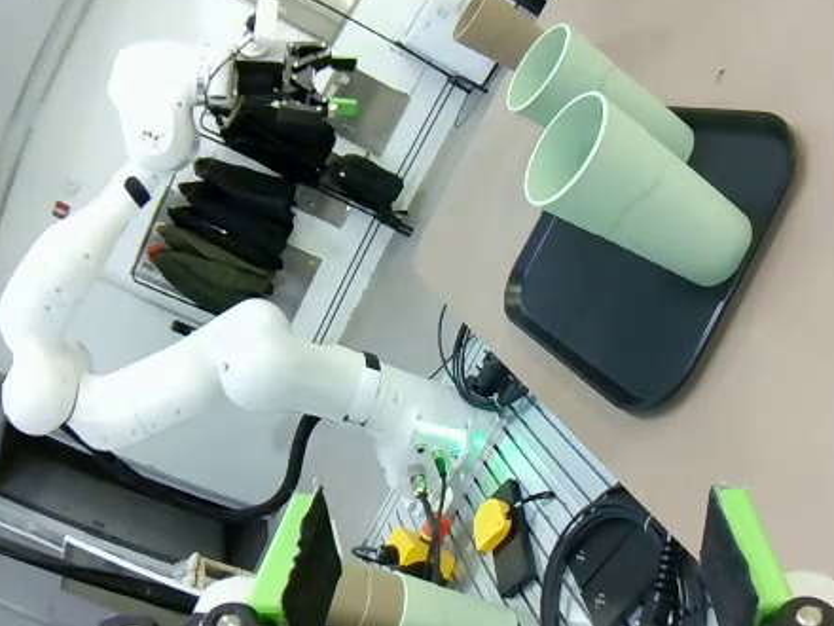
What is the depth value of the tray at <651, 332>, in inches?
21.9
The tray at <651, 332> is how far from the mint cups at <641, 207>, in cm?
14.6
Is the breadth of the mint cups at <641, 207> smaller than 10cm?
Yes
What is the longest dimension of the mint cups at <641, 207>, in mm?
172
